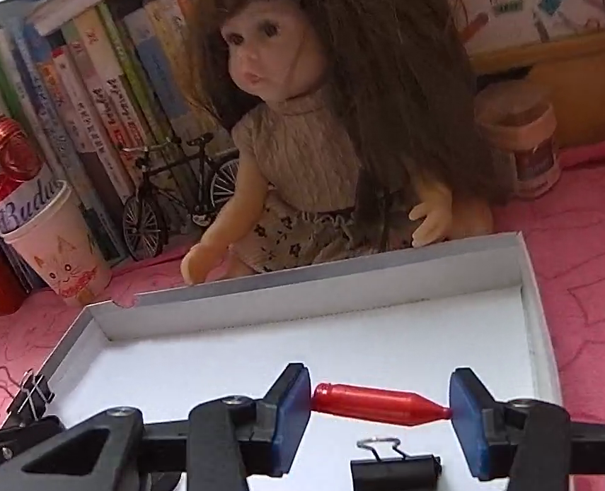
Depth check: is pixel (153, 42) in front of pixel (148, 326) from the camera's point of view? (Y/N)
N.
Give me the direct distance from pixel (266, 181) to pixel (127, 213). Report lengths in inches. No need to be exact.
About 7 in.
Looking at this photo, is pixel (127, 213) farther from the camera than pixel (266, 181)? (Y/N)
Y.
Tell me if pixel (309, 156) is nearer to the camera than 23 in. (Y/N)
Y.
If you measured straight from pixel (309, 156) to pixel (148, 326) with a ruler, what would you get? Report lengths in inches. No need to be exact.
About 6 in.
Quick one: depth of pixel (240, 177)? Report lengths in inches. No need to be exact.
About 15 in.
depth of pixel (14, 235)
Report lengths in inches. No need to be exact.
About 16 in.
